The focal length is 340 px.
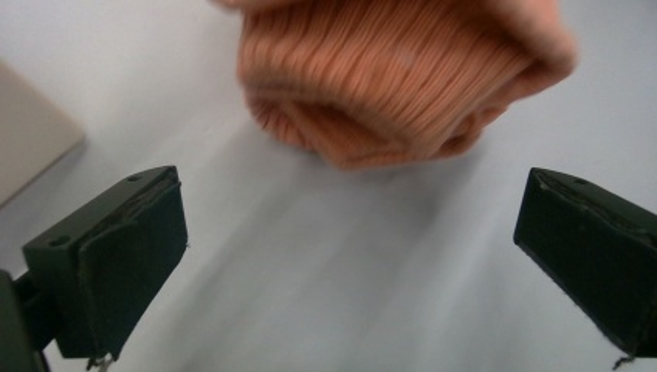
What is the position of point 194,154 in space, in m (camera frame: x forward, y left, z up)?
(0.136, 0.055, 0.013)

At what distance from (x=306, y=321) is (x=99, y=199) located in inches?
3.06

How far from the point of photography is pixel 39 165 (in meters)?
0.123

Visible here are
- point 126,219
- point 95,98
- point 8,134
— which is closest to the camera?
point 126,219

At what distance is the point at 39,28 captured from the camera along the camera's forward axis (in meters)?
0.152

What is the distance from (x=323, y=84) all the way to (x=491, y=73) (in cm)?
4.4

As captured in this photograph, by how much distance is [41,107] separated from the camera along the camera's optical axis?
112 millimetres

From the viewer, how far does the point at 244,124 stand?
0.143 m

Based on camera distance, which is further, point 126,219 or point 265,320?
point 265,320

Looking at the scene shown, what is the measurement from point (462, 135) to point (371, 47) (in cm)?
5.2

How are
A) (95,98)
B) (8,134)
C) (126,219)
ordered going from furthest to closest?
1. (95,98)
2. (8,134)
3. (126,219)

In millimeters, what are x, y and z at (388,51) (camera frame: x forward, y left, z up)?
(87, -15, 35)

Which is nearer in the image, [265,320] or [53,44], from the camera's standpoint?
[265,320]

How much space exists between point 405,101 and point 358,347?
8.3cm

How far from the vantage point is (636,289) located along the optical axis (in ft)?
0.179

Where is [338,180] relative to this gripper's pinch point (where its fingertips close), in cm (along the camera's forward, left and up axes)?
(2.6, 0.6, 0.4)

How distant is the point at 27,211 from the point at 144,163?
43 mm

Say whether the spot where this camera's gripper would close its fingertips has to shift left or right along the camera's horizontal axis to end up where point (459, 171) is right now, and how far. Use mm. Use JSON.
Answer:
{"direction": "right", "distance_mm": 46}

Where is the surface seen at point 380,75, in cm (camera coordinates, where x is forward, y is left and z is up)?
(8.7, -1.3, 2.9)

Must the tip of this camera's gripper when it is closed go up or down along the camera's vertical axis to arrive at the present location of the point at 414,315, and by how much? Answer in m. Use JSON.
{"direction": "down", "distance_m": 0.045}

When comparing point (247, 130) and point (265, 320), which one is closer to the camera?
point (265, 320)

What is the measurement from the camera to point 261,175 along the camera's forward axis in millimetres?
135

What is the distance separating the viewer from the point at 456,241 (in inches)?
5.22

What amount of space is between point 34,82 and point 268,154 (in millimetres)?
105

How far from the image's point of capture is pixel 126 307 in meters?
0.062

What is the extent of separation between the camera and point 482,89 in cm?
8.8

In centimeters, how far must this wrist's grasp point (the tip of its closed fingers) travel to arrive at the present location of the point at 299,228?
3.1
